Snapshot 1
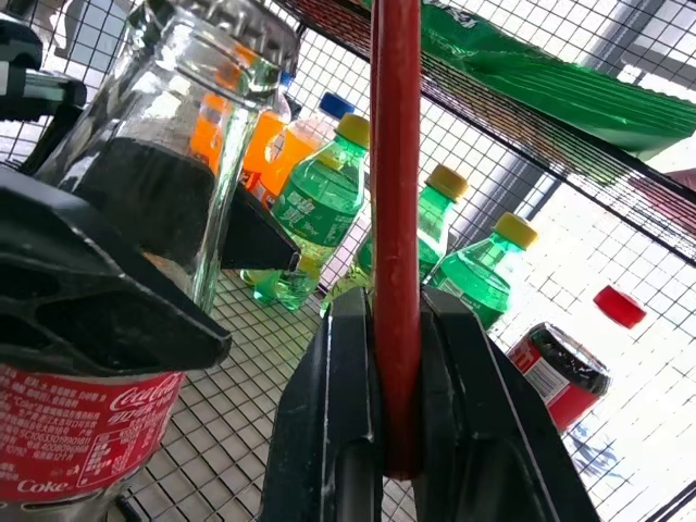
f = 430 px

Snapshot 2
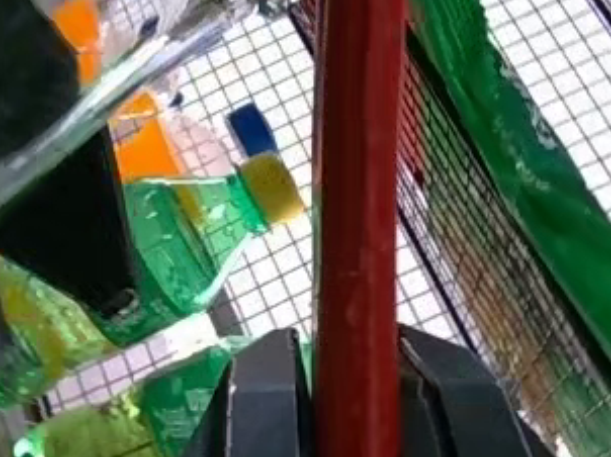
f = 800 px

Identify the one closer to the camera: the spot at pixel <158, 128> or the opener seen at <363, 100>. opener seen at <363, 100>
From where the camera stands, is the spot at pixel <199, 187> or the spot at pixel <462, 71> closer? spot at pixel <462, 71>
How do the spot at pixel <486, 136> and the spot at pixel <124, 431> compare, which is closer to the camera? spot at pixel <486, 136>
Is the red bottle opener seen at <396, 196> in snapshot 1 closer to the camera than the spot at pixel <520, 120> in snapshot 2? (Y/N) Y
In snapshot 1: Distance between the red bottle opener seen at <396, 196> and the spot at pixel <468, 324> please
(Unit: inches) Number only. 1.0
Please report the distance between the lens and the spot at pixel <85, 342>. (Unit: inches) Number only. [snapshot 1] 3.0
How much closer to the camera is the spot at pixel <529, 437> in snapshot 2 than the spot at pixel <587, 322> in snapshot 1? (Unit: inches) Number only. 8.2
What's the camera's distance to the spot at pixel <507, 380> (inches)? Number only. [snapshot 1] 2.6
